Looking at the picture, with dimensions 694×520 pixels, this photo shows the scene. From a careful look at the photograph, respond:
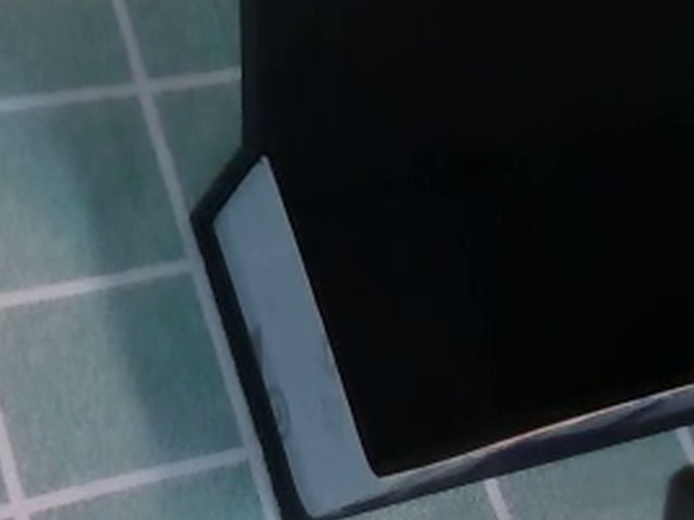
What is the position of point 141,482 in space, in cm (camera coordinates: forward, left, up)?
(29.8, 3.9, -4.3)

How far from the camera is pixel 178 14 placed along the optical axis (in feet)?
1.118

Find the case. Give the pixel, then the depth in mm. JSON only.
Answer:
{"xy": [596, 79], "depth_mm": 307}

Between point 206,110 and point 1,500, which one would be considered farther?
point 206,110

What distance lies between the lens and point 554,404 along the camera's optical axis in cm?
29.3

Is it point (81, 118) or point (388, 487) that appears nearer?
point (388, 487)

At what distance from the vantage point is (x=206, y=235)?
31.9cm

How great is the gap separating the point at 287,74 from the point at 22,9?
0.260 ft

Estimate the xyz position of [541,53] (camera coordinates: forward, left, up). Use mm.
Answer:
(299, -36, 39)

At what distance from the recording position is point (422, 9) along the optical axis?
0.283m

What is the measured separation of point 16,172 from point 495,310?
0.100 metres

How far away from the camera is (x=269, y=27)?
0.271m

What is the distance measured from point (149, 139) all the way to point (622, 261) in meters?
0.099

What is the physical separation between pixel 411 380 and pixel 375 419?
0.42 inches

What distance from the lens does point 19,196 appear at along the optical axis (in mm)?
312

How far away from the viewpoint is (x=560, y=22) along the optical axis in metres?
0.298

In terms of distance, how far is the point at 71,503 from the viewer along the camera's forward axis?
0.292 metres
